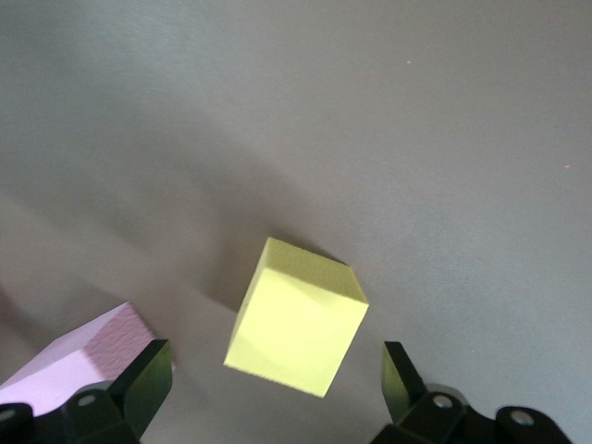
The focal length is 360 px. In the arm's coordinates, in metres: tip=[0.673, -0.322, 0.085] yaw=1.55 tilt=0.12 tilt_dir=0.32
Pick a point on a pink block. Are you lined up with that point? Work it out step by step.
Pink block: pixel (79, 355)
Going straight down, the gripper lands at: (277, 331)
Offset right in the image: about -0.109 m
Offset up in the image: about -0.012 m
Image right, in the arm's axes = (cos(yaw), sin(yaw)) = (cos(1.55), sin(1.55)) = (0.021, 1.000)
Image up, in the arm's axes = (-sin(yaw), cos(yaw)) = (-1.000, 0.021)
Move = offset right * image right + offset up * image up = -0.109 * (0.021, 1.000) + (-0.012) * (-1.000, 0.021) = (0.010, -0.109) m
New position = tip + move = (0.673, -0.322) + (0.010, -0.109) = (0.683, -0.431) m
Length of the move = sqrt(0.010^2 + (-0.109)^2) = 0.109 m
Lined up (within 0.02 m)? 0.109 >= 0.02, so no
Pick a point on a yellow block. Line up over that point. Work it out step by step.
Yellow block: pixel (297, 327)
Going straight down, the gripper lands at: (277, 331)
Offset right in the image: about 0.010 m
Offset up in the image: about 0.002 m
Image right, in the arm's axes = (cos(yaw), sin(yaw)) = (cos(1.55), sin(1.55)) = (0.021, 1.000)
Image up, in the arm's axes = (-sin(yaw), cos(yaw)) = (-1.000, 0.021)
Move = offset right * image right + offset up * image up = 0.010 * (0.021, 1.000) + 0.002 * (-1.000, 0.021) = (-0.002, 0.010) m
New position = tip + move = (0.673, -0.322) + (-0.002, 0.010) = (0.671, -0.312) m
Length of the move = sqrt((-0.002)^2 + 0.010^2) = 0.010 m
Lined up before the move (within 0.02 m)? 0.010 < 0.02, so yes
